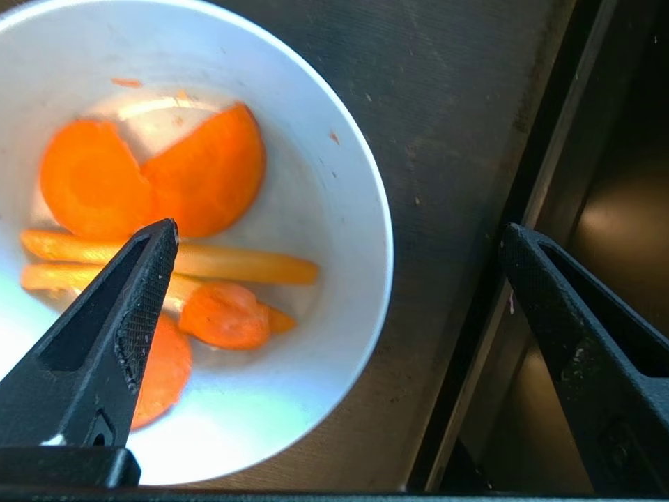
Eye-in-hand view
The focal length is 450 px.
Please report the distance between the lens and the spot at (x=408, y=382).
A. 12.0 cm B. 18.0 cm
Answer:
B
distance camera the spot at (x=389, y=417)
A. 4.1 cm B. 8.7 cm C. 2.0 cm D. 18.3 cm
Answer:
D
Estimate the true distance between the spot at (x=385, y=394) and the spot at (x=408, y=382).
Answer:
1.1 cm.
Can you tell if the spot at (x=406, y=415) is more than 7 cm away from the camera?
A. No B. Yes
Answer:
B
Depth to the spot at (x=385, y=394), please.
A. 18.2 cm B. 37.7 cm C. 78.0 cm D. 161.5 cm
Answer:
A
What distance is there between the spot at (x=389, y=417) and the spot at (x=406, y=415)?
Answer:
0.7 cm.
